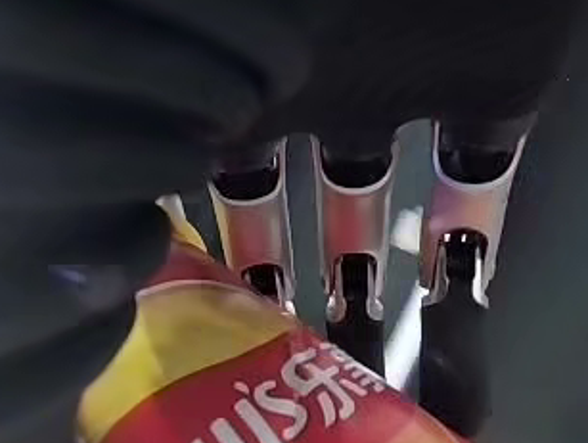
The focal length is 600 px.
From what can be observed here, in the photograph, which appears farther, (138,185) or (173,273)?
(173,273)

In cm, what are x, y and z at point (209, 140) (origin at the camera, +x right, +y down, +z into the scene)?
(-0.9, -0.8, 6.8)

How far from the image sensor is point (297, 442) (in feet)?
0.284

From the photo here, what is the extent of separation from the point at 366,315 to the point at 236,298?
0.060 meters

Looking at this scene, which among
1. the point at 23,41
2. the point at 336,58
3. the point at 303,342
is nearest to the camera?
the point at 23,41

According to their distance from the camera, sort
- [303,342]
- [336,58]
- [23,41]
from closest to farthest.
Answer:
1. [23,41]
2. [336,58]
3. [303,342]

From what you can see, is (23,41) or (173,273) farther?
(173,273)

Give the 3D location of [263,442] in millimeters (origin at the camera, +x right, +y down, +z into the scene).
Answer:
(-5, 33, 86)

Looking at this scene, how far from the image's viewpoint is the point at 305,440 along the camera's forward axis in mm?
87

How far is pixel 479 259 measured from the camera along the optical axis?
0.144 m

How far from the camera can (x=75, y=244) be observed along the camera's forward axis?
5.9cm

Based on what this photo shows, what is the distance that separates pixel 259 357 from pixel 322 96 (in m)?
0.043

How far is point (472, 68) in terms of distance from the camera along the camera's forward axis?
0.287 ft

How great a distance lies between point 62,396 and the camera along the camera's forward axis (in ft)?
0.213

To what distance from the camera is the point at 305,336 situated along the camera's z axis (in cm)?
11.0

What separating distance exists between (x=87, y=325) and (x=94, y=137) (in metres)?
0.022

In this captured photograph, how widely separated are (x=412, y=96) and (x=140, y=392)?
0.060 meters

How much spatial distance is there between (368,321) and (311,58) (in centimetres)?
10.6

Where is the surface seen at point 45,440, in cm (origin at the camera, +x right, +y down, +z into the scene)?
(-2.8, 2.4, 6.5)

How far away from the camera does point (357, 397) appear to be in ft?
0.321

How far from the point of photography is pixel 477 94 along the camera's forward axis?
93mm

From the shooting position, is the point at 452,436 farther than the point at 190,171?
Yes
